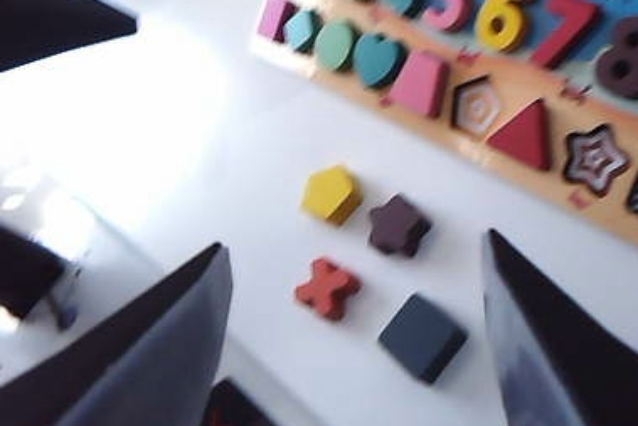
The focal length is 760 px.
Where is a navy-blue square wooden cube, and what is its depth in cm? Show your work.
Location: (421, 335)
Endpoints: (395, 317), (449, 360)
Size in the image = sqrt((449 - 395)**2 + (360 - 317)**2) = 69 px
Actual size ~ 3.2 cm
Distance from the camera = focal length * actual size / size in the image = 760 * 3.2 / 69 = 35.2 cm
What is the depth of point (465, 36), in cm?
38.1
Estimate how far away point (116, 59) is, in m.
0.55
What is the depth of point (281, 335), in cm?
38.4
